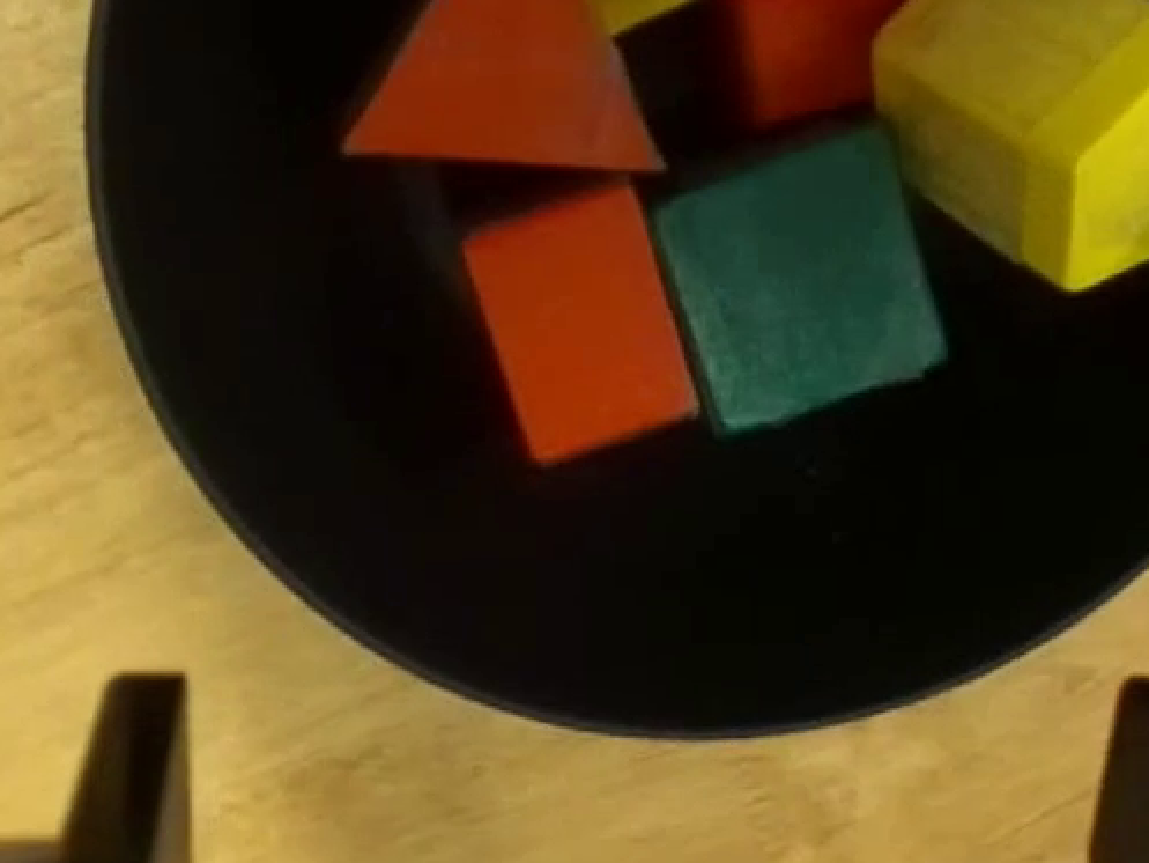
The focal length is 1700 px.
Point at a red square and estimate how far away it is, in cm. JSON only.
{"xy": [579, 322], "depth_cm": 25.5}
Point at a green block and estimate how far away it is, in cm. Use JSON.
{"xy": [801, 283], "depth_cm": 26.4}
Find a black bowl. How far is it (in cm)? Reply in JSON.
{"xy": [722, 568], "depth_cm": 28.1}
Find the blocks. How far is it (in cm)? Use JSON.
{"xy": [819, 33], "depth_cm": 25.9}
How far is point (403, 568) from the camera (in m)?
0.262
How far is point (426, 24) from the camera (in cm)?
23.5
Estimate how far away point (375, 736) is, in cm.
32.7
